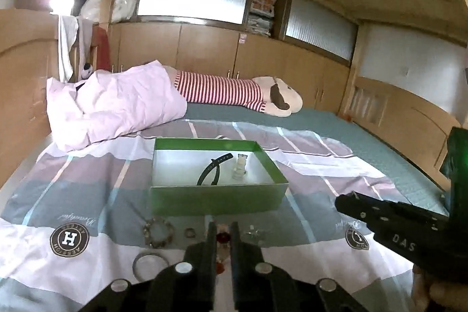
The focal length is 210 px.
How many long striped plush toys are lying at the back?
There is one long striped plush toy at the back.
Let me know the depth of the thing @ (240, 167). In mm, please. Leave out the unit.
505
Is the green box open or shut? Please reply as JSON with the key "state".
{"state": "open"}
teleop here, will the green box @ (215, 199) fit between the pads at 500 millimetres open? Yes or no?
Yes.
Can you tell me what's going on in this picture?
A gripper faces a bed with striped bedding, where a green-sided box holding a black strap-like item sits among small accessories, with a pink blanket and a long plush toy behind it.
